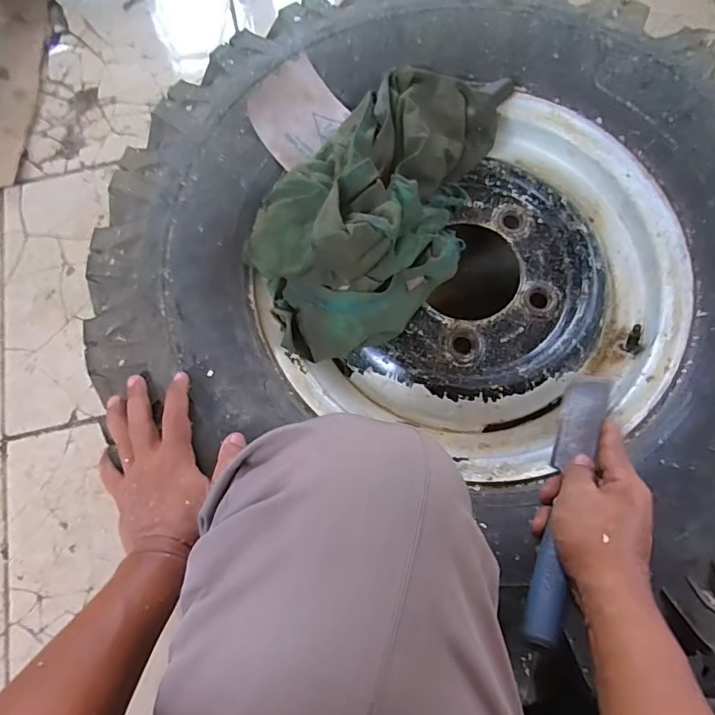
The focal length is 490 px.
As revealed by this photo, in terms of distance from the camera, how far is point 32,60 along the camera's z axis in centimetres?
84.4

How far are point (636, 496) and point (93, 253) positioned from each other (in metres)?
0.534

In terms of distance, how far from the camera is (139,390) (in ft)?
1.453

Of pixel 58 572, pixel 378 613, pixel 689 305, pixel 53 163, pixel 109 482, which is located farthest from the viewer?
pixel 53 163

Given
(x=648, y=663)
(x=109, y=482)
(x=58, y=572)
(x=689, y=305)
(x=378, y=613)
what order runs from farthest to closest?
(x=58, y=572) > (x=689, y=305) > (x=109, y=482) > (x=648, y=663) > (x=378, y=613)

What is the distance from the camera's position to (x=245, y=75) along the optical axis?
0.552 m

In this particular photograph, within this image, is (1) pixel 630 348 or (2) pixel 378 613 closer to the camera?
(2) pixel 378 613

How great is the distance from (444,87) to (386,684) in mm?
565

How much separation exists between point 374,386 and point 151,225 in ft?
0.908

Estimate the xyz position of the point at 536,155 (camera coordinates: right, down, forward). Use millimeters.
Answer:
(213, -240, 592)

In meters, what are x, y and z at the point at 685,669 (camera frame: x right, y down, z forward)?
(0.183, 0.174, 0.275)

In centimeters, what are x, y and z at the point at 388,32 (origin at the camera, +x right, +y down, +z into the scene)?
(3.6, -37.0, 56.6)

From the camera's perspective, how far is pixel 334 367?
0.537m

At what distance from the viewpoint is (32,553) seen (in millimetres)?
605

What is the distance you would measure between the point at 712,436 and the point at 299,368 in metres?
0.374

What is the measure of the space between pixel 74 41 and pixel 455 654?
108.9 centimetres

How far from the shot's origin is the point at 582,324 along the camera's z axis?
502 mm

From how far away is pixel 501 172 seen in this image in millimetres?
555

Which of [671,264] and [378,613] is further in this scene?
[671,264]

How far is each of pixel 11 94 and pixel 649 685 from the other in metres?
1.114

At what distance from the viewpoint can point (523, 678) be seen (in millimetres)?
386

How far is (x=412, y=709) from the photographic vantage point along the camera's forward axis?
0.210 meters

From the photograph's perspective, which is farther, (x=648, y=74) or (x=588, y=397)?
(x=648, y=74)
